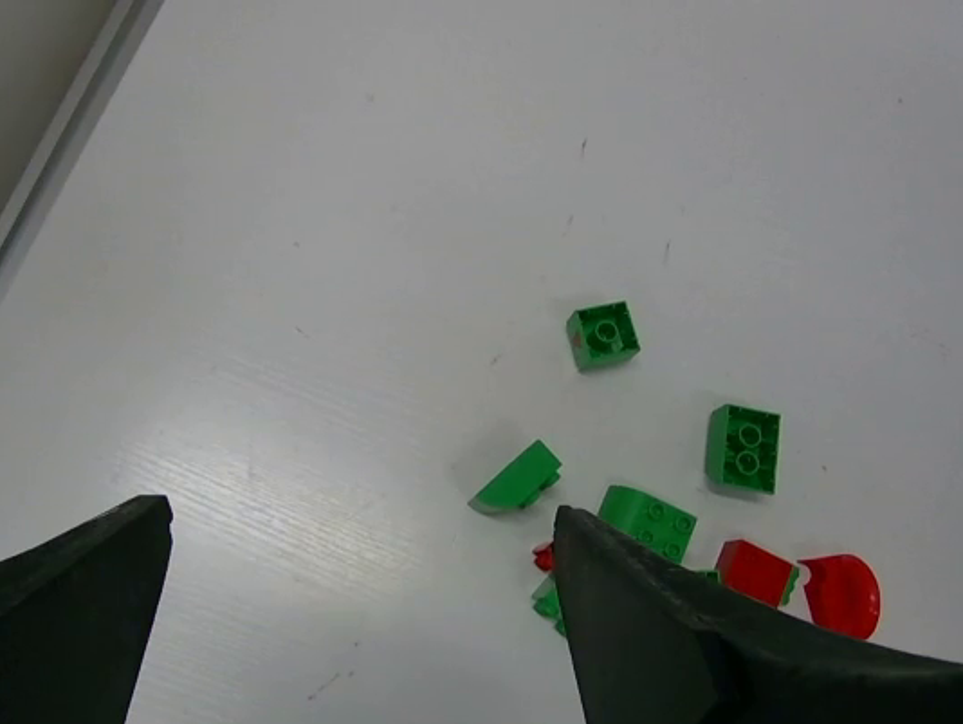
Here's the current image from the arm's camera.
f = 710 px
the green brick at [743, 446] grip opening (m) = 0.039
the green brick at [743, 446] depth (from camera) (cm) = 39.8
